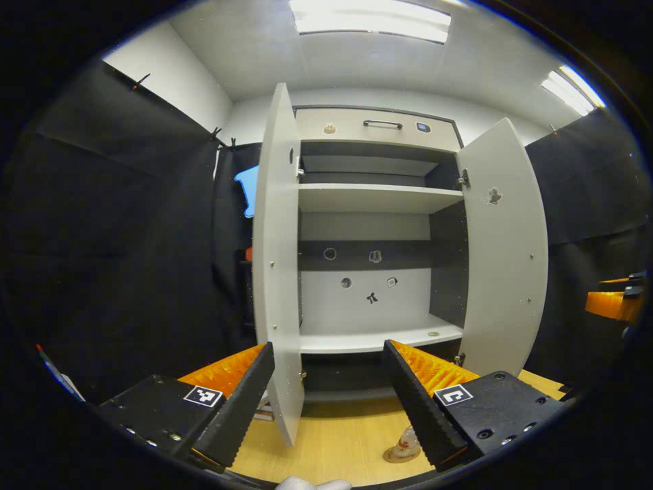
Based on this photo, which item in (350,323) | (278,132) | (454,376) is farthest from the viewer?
(350,323)

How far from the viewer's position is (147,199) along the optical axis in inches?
23.05

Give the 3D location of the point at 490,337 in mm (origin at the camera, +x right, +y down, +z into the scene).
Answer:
(387, 248, 361)

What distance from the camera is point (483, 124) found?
1434 mm

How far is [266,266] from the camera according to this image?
9.47 inches

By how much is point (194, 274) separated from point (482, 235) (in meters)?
1.066

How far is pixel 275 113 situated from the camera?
25.8 centimetres

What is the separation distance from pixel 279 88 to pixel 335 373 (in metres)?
0.859

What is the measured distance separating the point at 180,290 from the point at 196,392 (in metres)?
0.881

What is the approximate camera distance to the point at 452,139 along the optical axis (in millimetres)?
508

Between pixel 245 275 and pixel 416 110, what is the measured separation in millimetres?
1943

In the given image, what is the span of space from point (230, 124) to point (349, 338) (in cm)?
194.0

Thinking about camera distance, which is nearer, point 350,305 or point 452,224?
point 452,224

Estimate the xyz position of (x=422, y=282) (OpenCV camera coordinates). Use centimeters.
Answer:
(35.2, 15.7, 73.6)

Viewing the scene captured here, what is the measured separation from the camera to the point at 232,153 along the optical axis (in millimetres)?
1041

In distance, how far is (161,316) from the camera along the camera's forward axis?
61.0 cm

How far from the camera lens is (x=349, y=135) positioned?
50.5cm

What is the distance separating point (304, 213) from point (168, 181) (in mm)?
597

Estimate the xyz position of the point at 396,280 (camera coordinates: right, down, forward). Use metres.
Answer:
(0.247, 0.143, 0.733)

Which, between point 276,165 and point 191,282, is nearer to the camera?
point 276,165

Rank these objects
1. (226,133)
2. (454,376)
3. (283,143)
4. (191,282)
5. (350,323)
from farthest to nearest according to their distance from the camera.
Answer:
(226,133), (191,282), (350,323), (283,143), (454,376)

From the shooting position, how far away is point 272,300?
10.08 inches

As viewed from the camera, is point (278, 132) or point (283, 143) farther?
point (283, 143)
